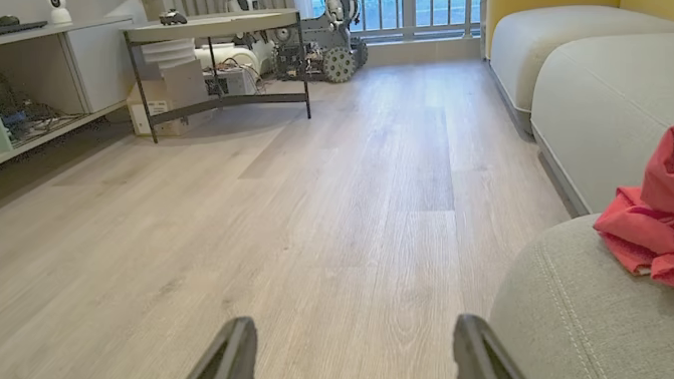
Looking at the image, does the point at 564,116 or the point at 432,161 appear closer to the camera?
the point at 564,116

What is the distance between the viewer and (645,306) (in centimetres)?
33.4

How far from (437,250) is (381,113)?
1.343 metres

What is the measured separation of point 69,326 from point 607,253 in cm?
102.2

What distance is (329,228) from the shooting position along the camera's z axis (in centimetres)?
132.8

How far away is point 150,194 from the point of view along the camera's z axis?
171.2 centimetres

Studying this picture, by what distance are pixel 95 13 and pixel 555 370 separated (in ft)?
9.935

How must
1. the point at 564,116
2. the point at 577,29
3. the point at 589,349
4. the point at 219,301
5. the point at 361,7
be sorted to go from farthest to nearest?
the point at 361,7
the point at 577,29
the point at 564,116
the point at 219,301
the point at 589,349

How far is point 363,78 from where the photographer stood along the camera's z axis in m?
3.227

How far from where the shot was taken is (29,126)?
195.3 cm

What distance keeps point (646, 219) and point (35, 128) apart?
210.1 cm

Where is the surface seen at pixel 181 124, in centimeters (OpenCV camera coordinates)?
(-71.7, -29.0, 237.9)

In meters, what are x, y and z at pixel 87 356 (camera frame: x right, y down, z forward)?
(-0.471, 0.317, 0.923)

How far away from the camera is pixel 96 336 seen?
3.229 feet

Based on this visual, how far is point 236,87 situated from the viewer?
2904 mm

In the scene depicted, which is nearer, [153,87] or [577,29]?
[577,29]

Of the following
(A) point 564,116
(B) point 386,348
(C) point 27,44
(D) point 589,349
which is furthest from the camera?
(C) point 27,44

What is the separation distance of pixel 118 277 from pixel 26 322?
0.214 m

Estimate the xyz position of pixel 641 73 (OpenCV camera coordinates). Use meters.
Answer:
(0.610, -0.231, 1.015)

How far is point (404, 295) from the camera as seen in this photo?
997 millimetres

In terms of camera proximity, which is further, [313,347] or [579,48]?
[579,48]

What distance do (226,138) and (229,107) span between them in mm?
605

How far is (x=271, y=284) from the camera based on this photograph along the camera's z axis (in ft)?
3.577
